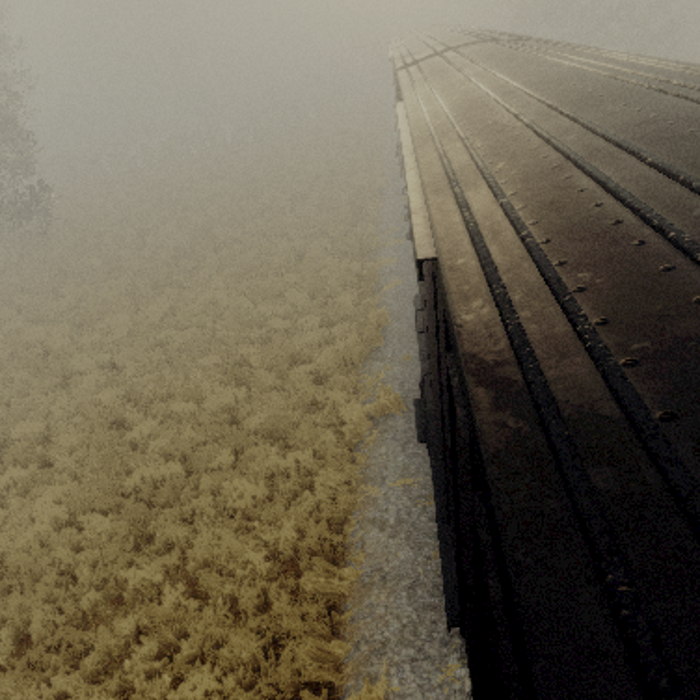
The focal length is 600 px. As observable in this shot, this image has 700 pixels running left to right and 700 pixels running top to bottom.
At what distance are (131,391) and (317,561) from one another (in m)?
7.47

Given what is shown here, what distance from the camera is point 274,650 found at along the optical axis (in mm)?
7521

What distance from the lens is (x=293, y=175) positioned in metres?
32.7

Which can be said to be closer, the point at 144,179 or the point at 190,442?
the point at 190,442

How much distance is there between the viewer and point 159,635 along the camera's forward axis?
7.46 meters

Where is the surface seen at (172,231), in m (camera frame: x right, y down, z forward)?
(-8.19, -5.37, 26.57)

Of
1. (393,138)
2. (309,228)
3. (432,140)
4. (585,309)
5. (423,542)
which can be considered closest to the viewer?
(585,309)

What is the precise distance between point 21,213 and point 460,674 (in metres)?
27.1

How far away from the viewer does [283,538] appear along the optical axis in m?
8.60

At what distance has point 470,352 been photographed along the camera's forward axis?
2.68 m

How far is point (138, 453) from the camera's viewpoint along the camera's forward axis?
441 inches

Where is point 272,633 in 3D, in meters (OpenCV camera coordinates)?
(-1.00, 3.60, 7.29)

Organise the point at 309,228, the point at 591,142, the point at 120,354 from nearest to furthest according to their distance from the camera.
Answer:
1. the point at 591,142
2. the point at 120,354
3. the point at 309,228

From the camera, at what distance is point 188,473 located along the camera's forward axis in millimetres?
10936

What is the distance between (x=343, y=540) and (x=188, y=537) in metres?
2.53

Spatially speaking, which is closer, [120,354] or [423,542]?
[423,542]

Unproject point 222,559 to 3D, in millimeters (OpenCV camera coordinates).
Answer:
(-1867, 3036, 8287)

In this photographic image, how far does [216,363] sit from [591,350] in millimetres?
12753

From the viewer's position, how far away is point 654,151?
4.22 m

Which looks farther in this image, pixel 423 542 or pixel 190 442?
pixel 190 442

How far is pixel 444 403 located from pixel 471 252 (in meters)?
2.28

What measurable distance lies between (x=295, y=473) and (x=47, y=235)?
80.6ft
